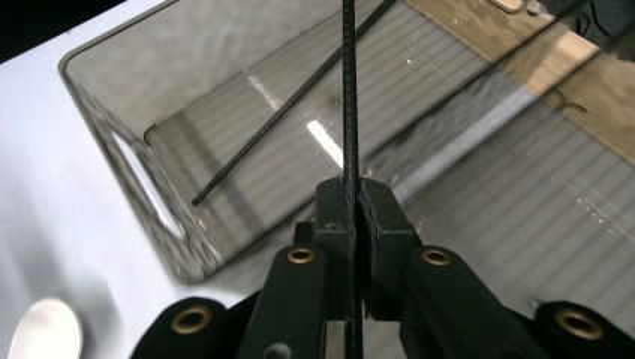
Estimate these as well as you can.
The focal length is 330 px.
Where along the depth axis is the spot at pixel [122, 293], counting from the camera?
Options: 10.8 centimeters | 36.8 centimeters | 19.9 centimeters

19.9 centimeters

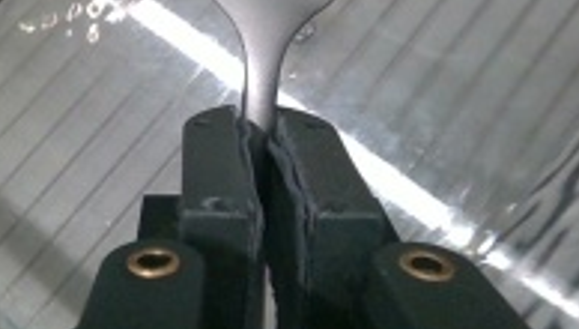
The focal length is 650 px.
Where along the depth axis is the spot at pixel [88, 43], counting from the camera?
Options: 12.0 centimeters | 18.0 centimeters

18.0 centimeters

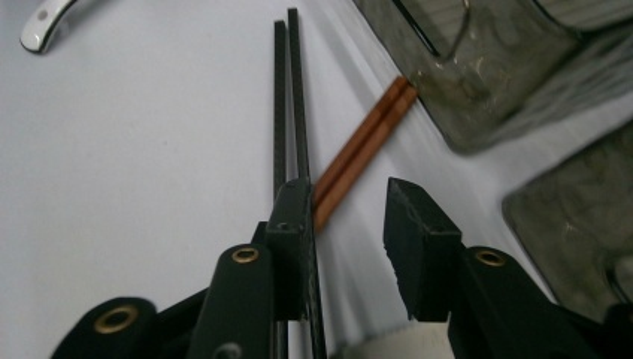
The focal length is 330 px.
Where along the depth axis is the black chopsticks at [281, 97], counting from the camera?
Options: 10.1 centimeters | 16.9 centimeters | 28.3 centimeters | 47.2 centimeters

16.9 centimeters

